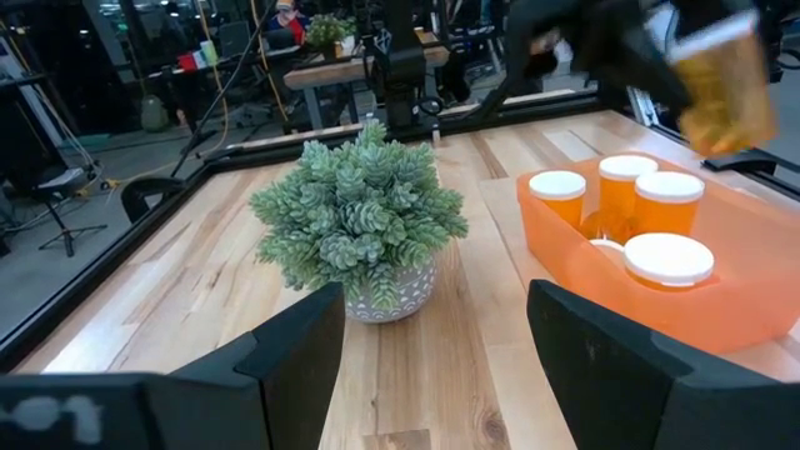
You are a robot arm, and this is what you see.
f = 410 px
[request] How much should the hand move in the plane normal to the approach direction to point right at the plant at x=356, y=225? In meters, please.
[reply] The gripper should go 0.040m left and 0.030m down.
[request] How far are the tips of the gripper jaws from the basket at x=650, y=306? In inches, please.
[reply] Close to 7.1in.
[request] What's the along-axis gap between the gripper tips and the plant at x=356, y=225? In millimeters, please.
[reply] 145mm more.
